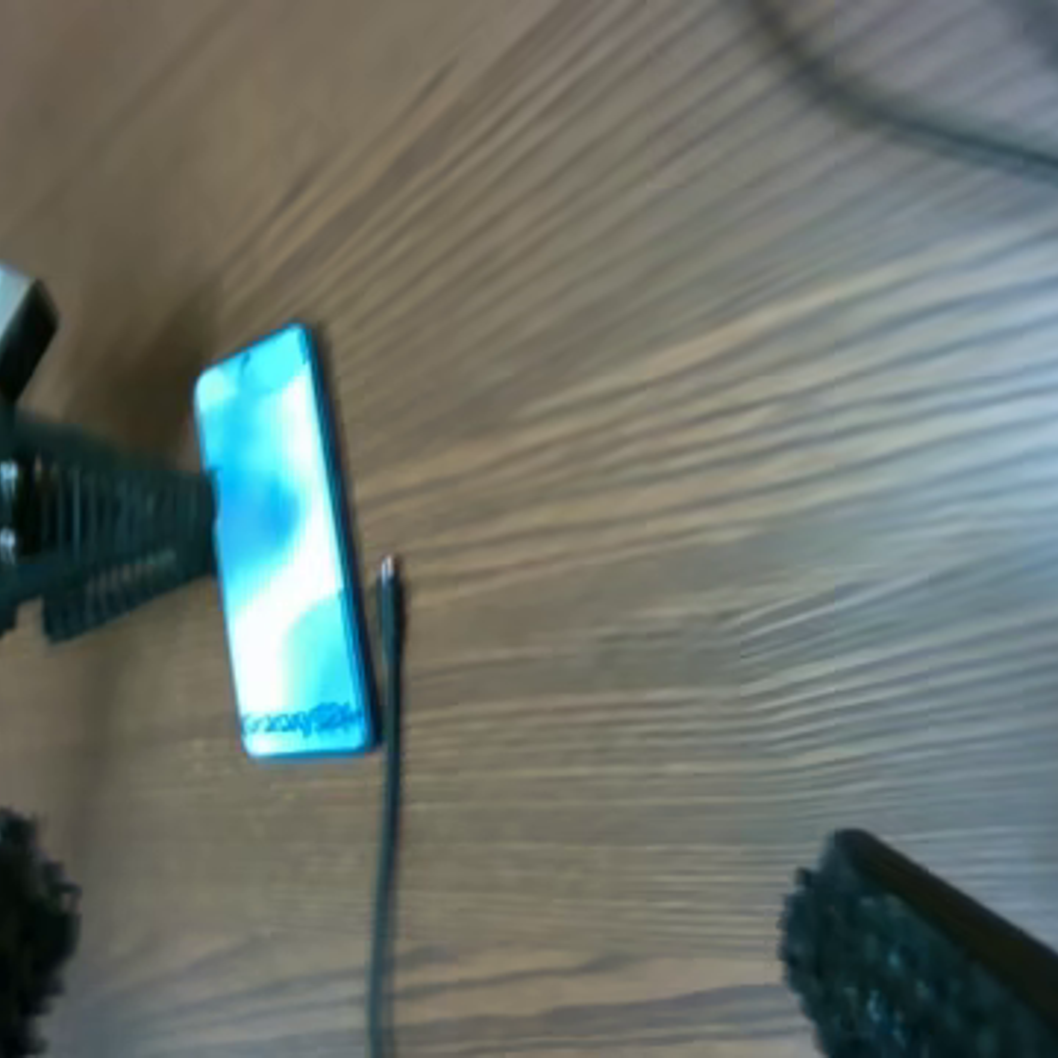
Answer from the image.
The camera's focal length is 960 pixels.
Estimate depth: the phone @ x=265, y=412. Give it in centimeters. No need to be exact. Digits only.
36
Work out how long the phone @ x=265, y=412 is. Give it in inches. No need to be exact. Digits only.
6
